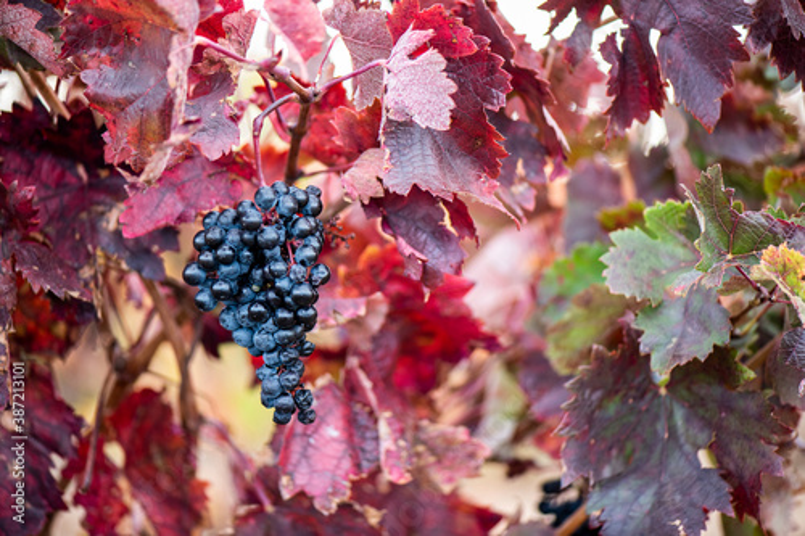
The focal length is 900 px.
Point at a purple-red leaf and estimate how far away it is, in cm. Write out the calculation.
Position in the image: (179, 197)
Endpoints: (121, 222), (229, 174)
Size in pixels = sqrt((229 - 121)**2 + (222 - 174)**2) = 118 px
Actual size ~ 7.7 cm
Depth = focal length * actual size / size in pixels = 900 * 7.7 / 118 = 58.7 cm
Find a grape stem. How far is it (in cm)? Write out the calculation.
Position in the image: (260, 131)
Endpoints: (260, 182), (276, 100)
Size in pixels = sqrt((276 - 260)**2 + (182 - 100)**2) = 84 px
Actual size ~ 5.2 cm
Depth = focal length * actual size / size in pixels = 900 * 5.2 / 84 = 55.7 cm
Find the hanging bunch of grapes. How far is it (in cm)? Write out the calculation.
Position in the image: (268, 285)
Endpoints: (255, 195), (284, 424)
Size in pixels = sqrt((284 - 255)**2 + (424 - 195)**2) = 231 px
Actual size ~ 13.6 cm
Depth = focal length * actual size / size in pixels = 900 * 13.6 / 231 = 53.0 cm
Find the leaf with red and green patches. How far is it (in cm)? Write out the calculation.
Position in the image: (667, 441)
Endpoints: (559, 430), (781, 459)
Size in pixels = sqrt((781 - 559)**2 + (459 - 430)**2) = 224 px
Actual size ~ 15.9 cm
Depth = focal length * actual size / size in pixels = 900 * 15.9 / 224 = 63.9 cm
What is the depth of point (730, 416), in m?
0.626
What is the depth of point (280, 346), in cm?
54.1
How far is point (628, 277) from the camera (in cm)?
63.2
